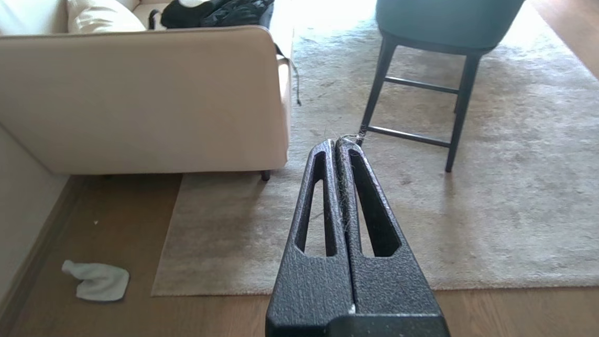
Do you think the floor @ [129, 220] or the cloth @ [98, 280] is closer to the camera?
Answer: cloth
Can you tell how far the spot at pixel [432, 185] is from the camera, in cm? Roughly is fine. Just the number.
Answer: 129
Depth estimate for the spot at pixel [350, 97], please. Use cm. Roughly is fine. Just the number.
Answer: 163
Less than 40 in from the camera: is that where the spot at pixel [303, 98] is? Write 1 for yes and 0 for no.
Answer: 0
